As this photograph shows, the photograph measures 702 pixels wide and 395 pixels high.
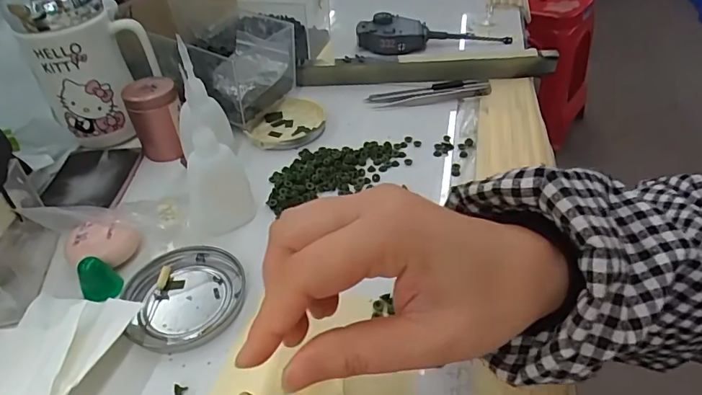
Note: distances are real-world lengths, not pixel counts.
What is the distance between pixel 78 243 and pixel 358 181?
212 mm

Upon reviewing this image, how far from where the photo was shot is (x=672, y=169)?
2.05 metres

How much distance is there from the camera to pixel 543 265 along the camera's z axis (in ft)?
0.65

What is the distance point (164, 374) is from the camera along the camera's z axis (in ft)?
0.89

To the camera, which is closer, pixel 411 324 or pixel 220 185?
pixel 411 324

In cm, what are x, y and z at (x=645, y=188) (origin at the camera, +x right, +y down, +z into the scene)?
(19.3, -0.6, 30.7)

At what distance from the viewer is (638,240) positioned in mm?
226

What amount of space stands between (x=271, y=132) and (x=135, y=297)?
0.680ft

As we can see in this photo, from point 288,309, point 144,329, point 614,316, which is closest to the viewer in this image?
point 288,309

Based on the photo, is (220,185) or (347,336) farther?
(220,185)

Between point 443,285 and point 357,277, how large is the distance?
1.28 inches

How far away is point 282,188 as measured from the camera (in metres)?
0.39

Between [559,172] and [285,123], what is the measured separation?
314 mm

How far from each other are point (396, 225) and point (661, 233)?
0.461 feet

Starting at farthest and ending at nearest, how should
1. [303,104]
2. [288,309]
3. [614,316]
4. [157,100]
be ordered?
[303,104]
[157,100]
[614,316]
[288,309]

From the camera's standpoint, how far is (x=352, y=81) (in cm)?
52.6

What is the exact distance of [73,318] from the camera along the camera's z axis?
0.27 metres

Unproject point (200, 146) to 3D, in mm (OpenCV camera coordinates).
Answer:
(-103, -35, 320)

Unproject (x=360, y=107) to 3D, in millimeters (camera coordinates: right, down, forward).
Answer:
(10, -92, 481)

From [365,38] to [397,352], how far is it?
47.1 cm

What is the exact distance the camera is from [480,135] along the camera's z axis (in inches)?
16.58

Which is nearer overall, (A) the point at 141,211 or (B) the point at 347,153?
(A) the point at 141,211

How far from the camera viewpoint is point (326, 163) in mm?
405
